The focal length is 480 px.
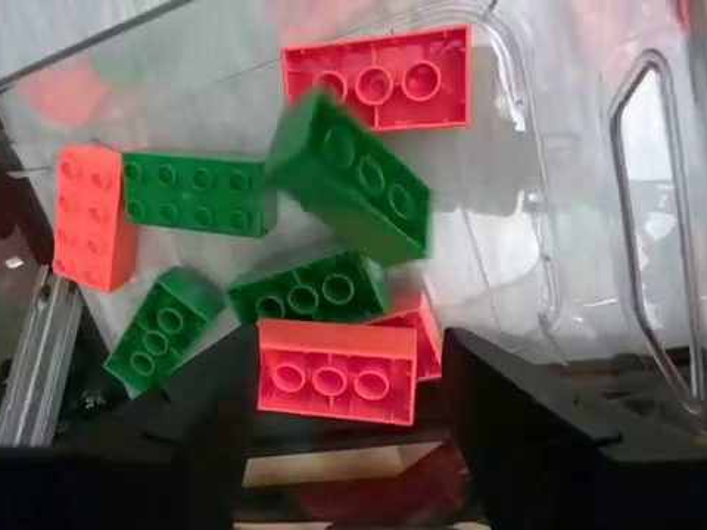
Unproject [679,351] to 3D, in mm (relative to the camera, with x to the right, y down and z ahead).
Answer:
(137, 36, 212)

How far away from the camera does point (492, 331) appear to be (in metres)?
0.224

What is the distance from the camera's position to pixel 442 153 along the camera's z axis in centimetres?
20.0

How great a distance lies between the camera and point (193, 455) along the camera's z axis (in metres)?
0.060

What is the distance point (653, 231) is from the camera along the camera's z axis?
19.8 cm

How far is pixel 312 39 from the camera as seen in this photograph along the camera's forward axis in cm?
19.3

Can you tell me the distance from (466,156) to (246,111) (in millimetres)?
96

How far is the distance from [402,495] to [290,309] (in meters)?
0.127

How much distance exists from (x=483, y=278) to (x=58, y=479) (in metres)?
0.200

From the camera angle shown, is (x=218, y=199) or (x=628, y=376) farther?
(x=628, y=376)

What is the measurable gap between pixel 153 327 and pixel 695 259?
9.16 inches

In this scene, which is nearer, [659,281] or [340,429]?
[659,281]

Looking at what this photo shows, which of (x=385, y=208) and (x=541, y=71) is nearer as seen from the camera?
(x=385, y=208)

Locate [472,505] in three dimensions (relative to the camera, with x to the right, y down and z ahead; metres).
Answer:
(0.060, 0.123, 0.250)

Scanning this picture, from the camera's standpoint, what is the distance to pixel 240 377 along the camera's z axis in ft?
0.264

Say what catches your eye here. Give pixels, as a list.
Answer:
- clear bin (533,221)

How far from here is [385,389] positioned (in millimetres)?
189

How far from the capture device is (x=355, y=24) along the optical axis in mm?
188
